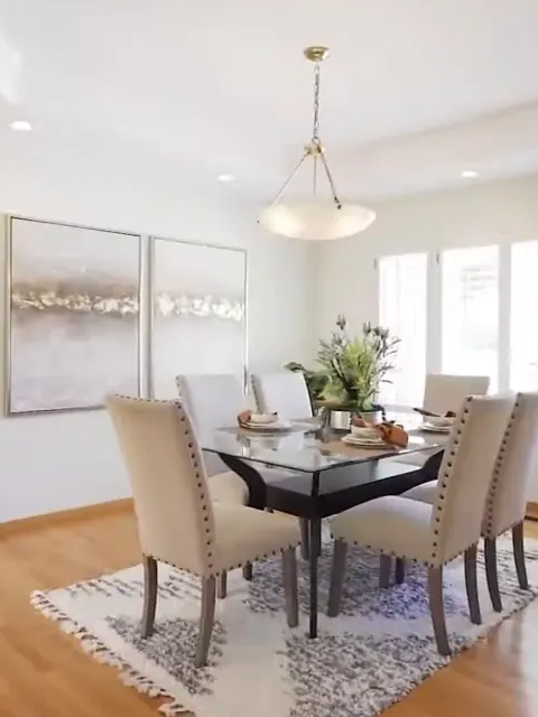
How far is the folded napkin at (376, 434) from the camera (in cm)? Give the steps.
Opposite edges: (344, 436), (408, 440)
True size ≈ 29.5 cm
Size in pixels = √((408 - 344)² + (440 - 436)²) = 64 px
Focal length ≈ 650 px
Distance from the camera = focal length · true size / size in pixels = 650 · 29.5 / 64 = 299.6 cm
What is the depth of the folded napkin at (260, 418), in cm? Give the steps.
Opposite edges: (237, 417), (279, 421)
True size ≈ 22.4 cm
Size in pixels = √((279 - 237)² + (421 - 417)²) = 42 px
Distance from the camera = focal length · true size / size in pixels = 650 · 22.4 / 42 = 346.7 cm
